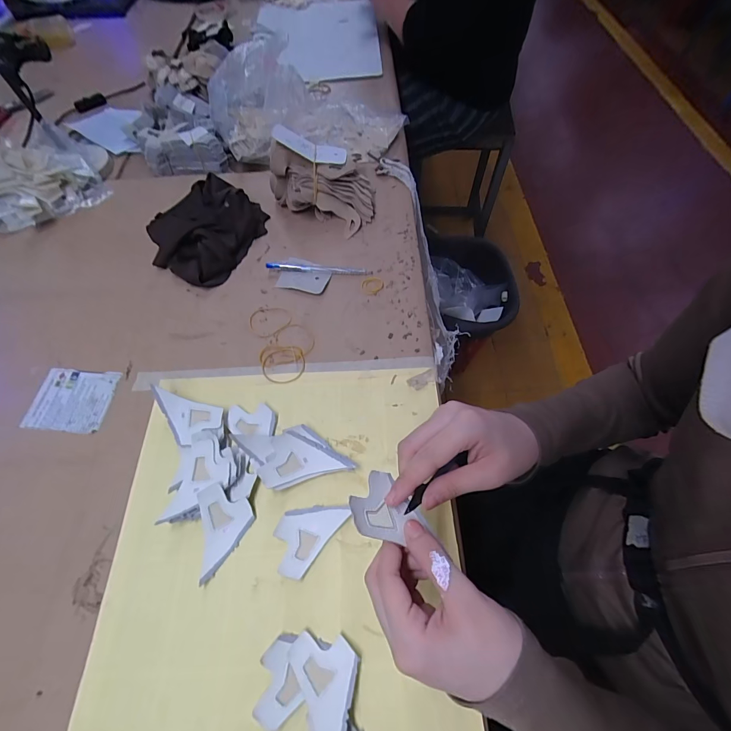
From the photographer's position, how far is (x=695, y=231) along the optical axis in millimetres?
1576

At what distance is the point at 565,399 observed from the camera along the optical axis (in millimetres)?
361

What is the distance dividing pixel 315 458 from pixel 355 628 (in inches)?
5.73

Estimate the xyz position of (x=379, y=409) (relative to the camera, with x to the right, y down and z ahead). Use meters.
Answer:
(0.015, 0.048, 0.392)

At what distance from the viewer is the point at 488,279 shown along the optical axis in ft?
3.578

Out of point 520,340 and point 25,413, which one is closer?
point 25,413

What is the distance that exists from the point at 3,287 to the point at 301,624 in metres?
0.574

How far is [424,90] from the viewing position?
95.0 centimetres

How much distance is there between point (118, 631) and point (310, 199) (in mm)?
512

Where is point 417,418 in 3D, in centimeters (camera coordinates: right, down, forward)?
(5.6, 5.6, 38.5)

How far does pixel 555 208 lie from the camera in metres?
1.691

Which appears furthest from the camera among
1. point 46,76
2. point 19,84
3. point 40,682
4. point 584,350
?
point 584,350

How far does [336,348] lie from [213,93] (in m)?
0.493

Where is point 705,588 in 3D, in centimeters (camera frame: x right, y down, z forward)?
(21.2, 13.9, 22.4)

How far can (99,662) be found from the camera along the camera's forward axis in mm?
289

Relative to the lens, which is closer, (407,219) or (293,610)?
(293,610)

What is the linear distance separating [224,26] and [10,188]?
0.661 m

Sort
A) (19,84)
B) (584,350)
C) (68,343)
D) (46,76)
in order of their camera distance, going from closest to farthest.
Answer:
(68,343)
(19,84)
(46,76)
(584,350)

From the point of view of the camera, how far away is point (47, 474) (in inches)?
14.27

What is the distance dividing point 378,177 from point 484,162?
3.666 feet

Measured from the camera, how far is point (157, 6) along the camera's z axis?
0.997 m

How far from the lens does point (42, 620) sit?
1.010 feet

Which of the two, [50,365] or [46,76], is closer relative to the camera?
[50,365]
